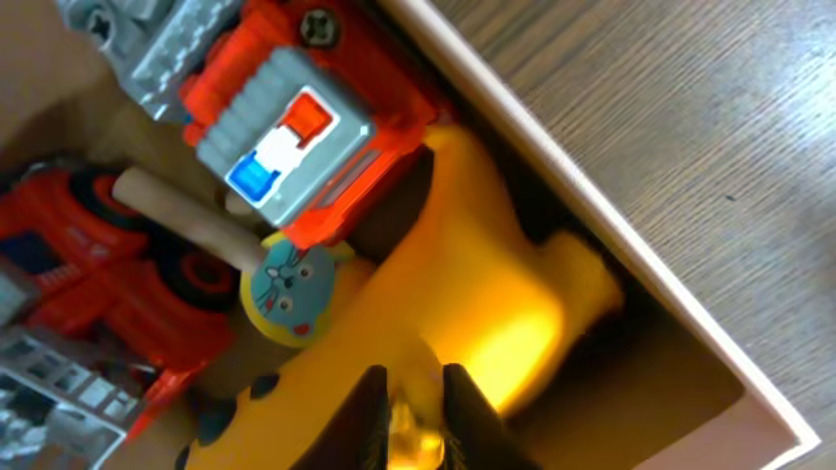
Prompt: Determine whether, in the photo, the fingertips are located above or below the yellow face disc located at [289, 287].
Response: Below

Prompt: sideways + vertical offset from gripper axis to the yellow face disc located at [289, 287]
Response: Left by 0.052 m, down by 0.022 m

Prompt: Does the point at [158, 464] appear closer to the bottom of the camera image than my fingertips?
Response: Yes

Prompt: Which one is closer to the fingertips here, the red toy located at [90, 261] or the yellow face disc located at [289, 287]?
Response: The yellow face disc

